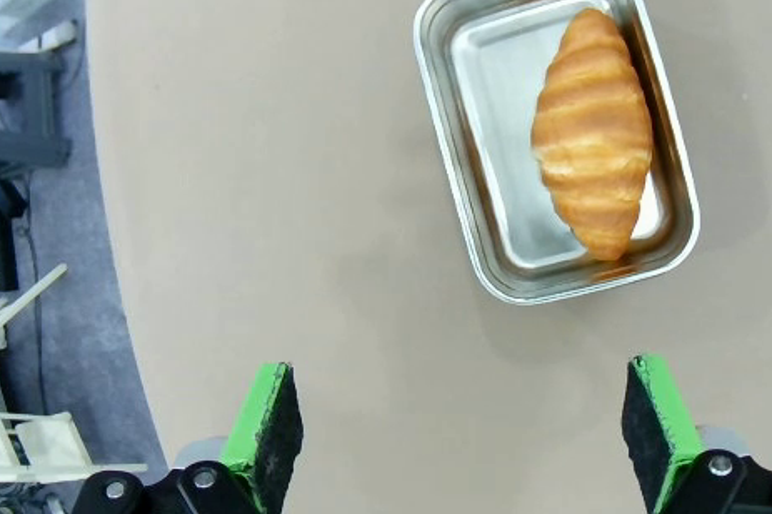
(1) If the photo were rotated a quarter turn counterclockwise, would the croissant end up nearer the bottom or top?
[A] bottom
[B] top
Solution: [B]
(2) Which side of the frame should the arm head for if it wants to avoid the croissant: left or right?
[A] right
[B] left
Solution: [B]
